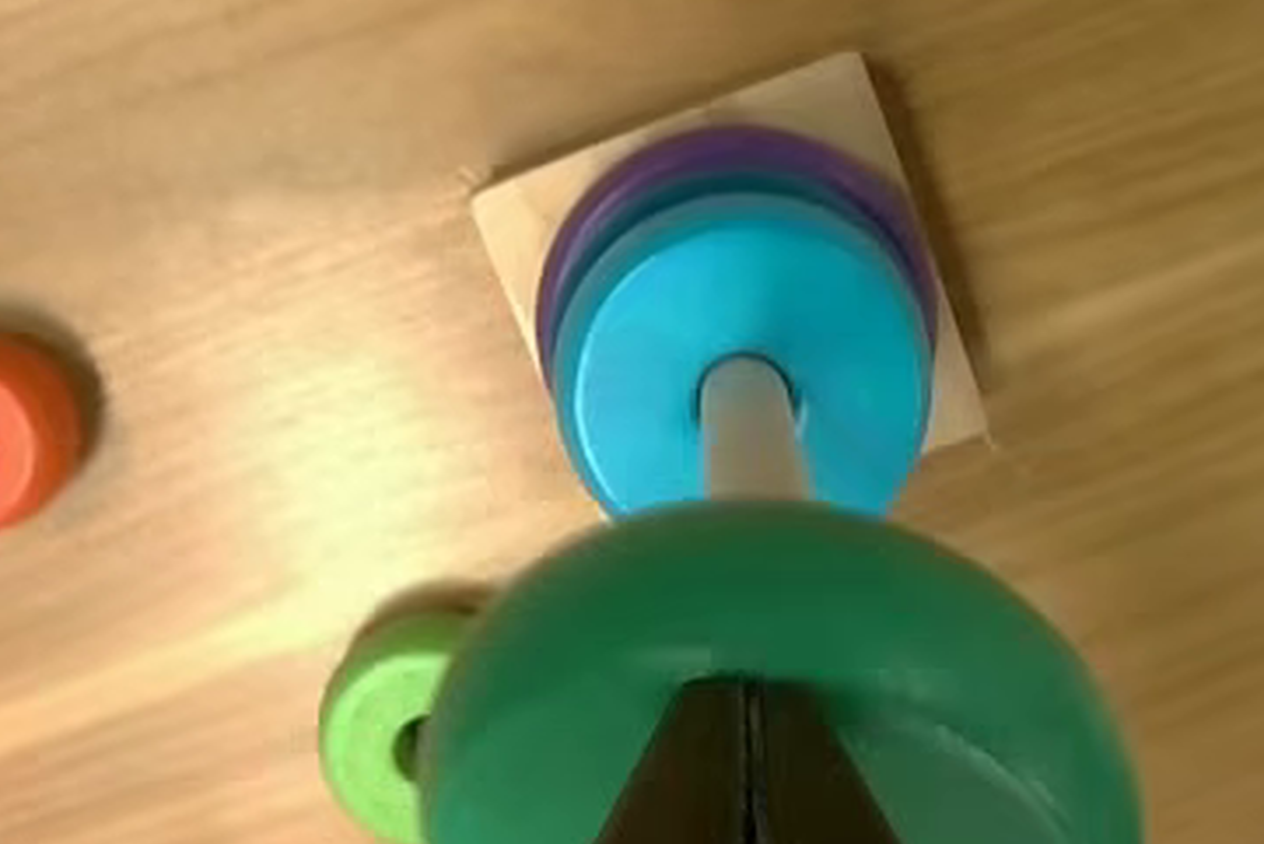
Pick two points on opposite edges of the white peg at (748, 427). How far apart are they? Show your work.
True size ≈ 1.4 cm
Endpoints: (702, 427), (796, 427)
Apparent size = 796 - 702 = 94 px
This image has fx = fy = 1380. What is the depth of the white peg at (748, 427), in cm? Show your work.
Distance from the camera = focal length * true size / apparent size = 1380 * 1.4 / 94 = 20.6 cm
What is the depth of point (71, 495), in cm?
30.5
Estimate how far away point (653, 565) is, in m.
0.106
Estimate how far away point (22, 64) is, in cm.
28.7
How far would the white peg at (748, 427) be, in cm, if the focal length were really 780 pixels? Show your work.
Distance from the camera = focal length * true size / apparent size = 780 * 1.4 / 94 = 11.6 cm
